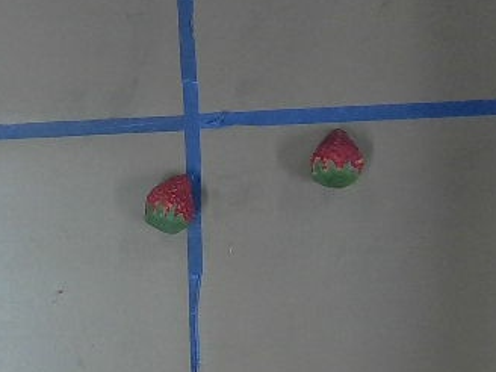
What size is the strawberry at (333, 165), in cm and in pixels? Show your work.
Physical size ≈ 3.1 cm
Edges: (318, 181), (354, 145)
Apparent size = √((354 - 318)² + (181 - 145)²) = 51 px
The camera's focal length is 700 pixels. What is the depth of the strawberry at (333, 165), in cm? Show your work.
Depth = focal length × physical size / apparent size = 700 × 3.1 / 51 = 42.5 cm
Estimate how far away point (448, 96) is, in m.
0.449
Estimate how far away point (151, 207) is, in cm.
43.8
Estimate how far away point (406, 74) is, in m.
0.447
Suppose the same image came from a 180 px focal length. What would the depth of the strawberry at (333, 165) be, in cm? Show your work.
Depth = focal length × physical size / apparent size = 180 × 3.1 / 51 = 10.9 cm
